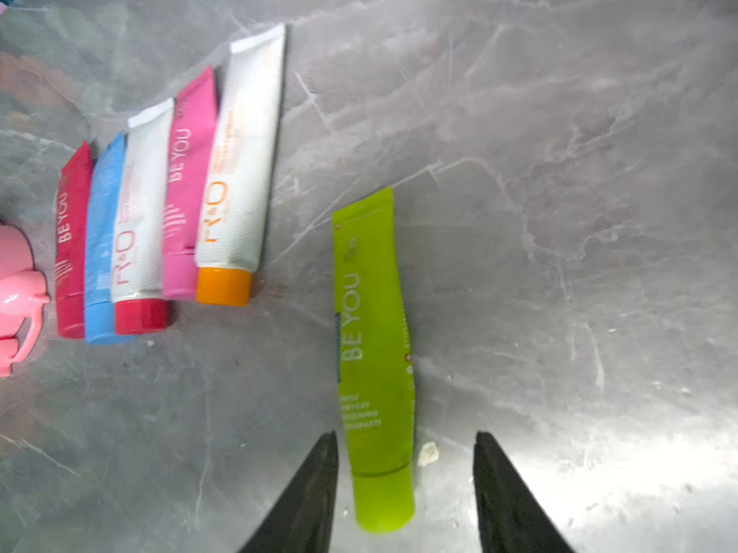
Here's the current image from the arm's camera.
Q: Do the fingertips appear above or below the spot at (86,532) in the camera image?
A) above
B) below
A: A)
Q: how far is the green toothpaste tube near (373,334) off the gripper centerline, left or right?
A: left by 1.9cm
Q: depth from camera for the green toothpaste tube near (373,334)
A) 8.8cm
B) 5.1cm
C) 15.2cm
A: C)
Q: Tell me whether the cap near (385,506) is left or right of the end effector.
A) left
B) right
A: A)
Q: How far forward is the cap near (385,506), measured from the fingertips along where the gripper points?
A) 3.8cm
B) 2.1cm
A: B)
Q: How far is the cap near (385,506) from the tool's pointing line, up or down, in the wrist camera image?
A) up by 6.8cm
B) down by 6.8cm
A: B)
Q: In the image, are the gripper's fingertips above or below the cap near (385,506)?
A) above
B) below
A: A)
